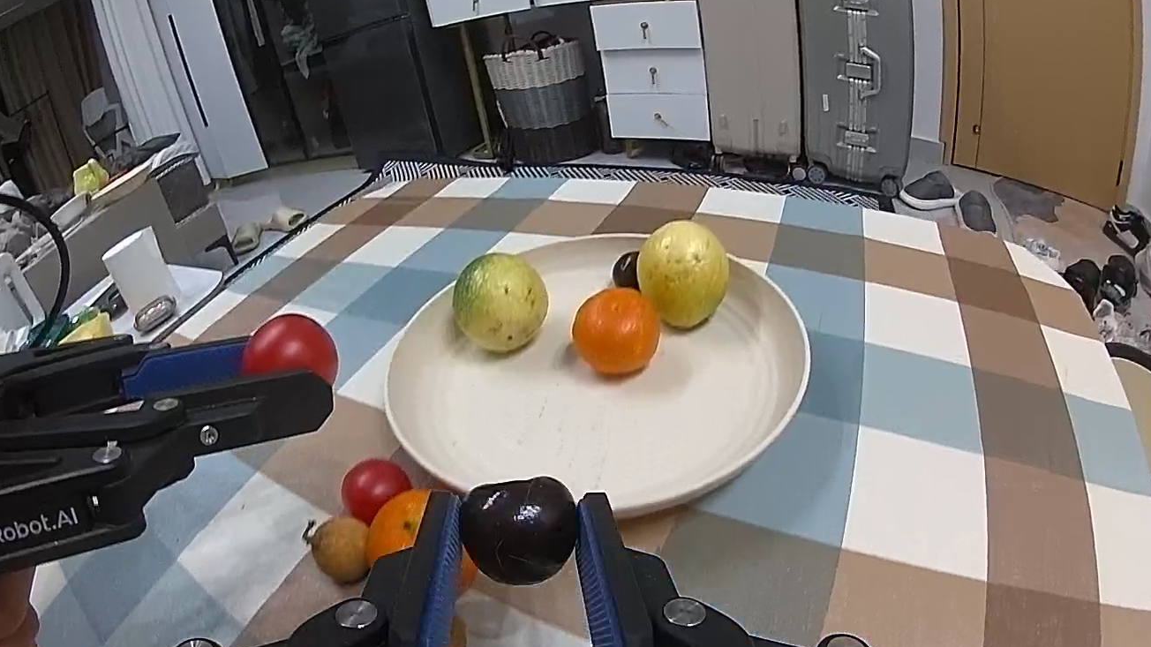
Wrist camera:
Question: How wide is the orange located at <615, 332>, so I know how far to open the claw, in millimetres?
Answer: Roughly 42 mm.

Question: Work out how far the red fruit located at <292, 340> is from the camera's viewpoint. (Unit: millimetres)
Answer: Roughly 159 mm.

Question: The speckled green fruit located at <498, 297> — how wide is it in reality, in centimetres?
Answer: Roughly 5.0 cm.

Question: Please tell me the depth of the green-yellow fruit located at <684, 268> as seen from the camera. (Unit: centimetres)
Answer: Roughly 25.4 cm.

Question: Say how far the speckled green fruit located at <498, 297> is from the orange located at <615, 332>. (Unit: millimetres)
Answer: Roughly 62 mm.

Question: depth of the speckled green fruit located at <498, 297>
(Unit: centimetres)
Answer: Roughly 26.9 cm.

